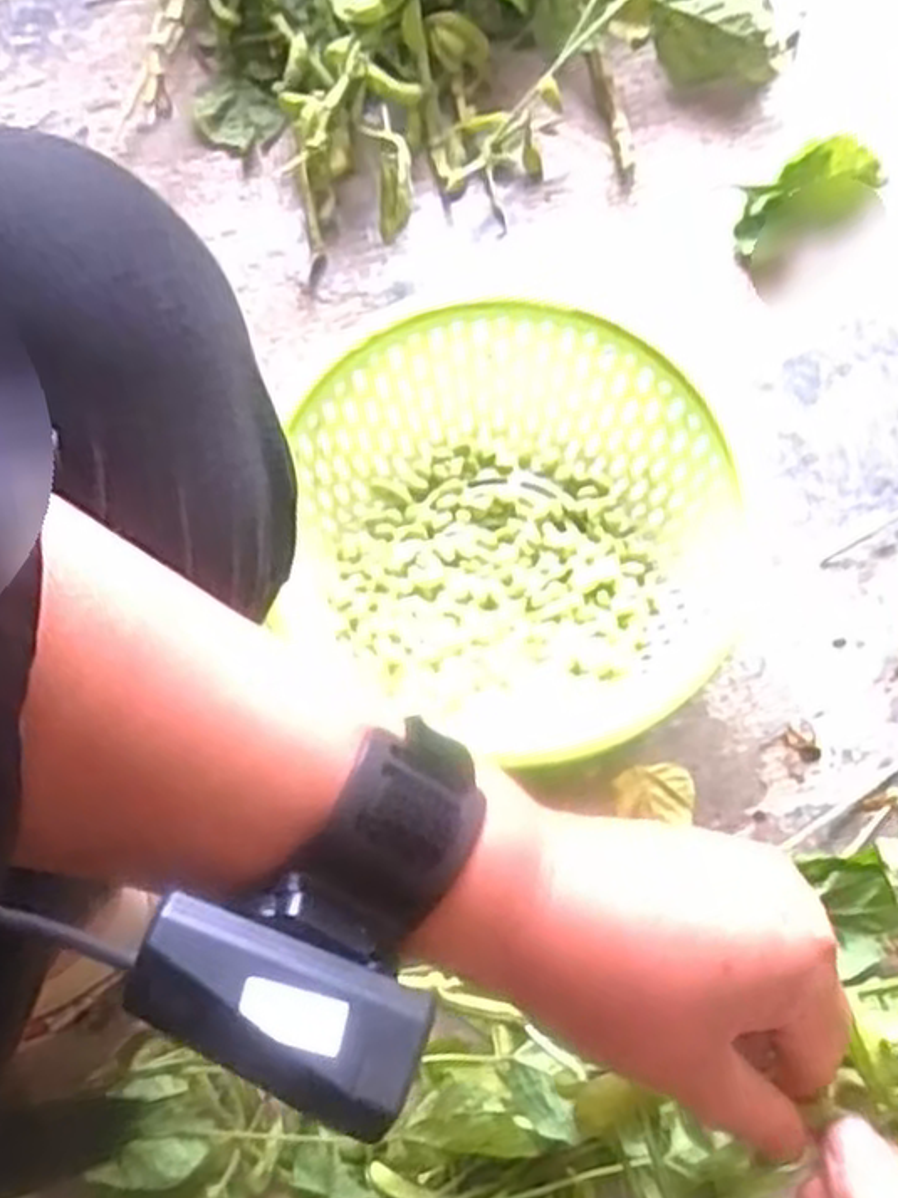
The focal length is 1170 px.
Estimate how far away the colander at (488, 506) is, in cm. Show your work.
Opposite edges: (521, 297), (521, 775)
Physical size ≈ 28.6 cm
Apparent size = 775 - 297 = 478 px
Depth = focal length * physical size / apparent size = 1170 * 28.6 / 478 = 70.0 cm
